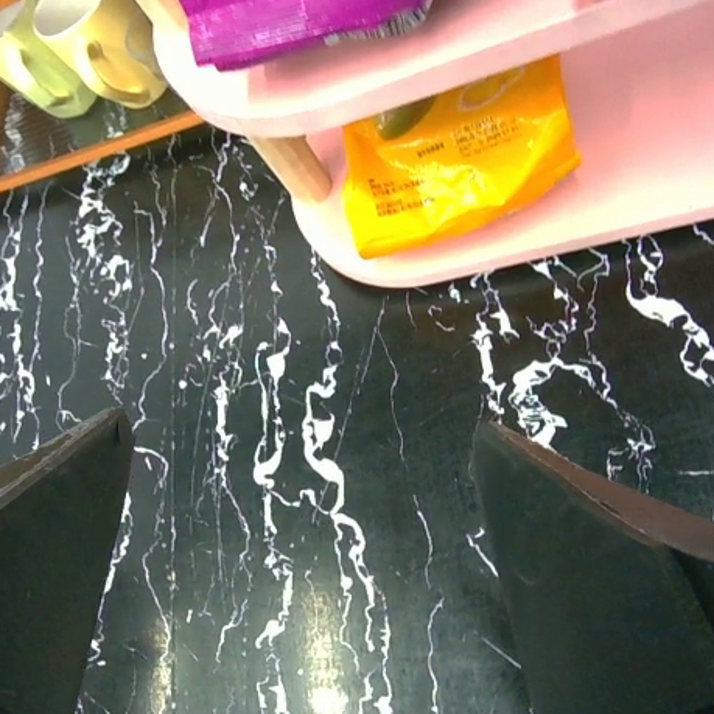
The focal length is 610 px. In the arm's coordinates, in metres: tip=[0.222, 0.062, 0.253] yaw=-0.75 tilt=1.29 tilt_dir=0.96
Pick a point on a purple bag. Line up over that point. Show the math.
Purple bag: at (245, 21)
Going straight down, the gripper lands at: (472, 533)
Gap right in the picture: about -0.019 m
Gap up in the picture: about 0.151 m
Picture right, in the arm's axes = (cos(yaw), sin(yaw)) = (cos(-0.75), sin(-0.75)) = (0.732, -0.682)
Picture up, in the arm's axes = (-sin(yaw), cos(yaw)) = (0.682, 0.732)
Move = gap right * picture right + gap up * picture up = -0.019 * (0.732, -0.682) + 0.151 * (0.682, 0.732) = (0.089, 0.123) m
New position = tip + move = (0.222, 0.062) + (0.089, 0.123) = (0.311, 0.185) m
Distance to move = sqrt(0.089^2 + 0.123^2) = 0.152 m
Lined up already (within 0.02 m)? 0.152 >= 0.02, so no
